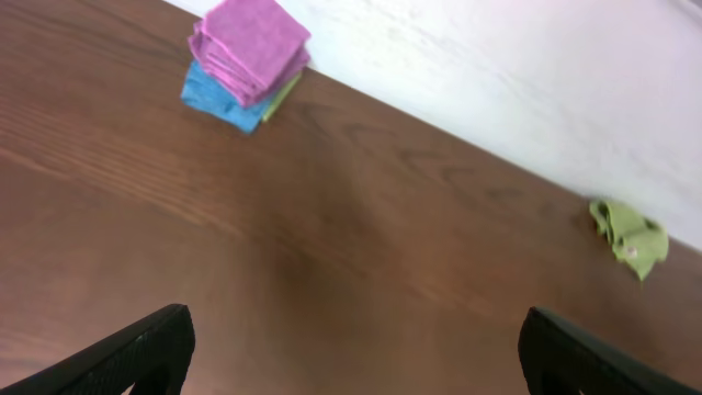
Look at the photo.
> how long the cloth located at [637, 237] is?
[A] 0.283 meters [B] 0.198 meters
[B]
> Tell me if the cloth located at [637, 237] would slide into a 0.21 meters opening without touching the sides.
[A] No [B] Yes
[B]
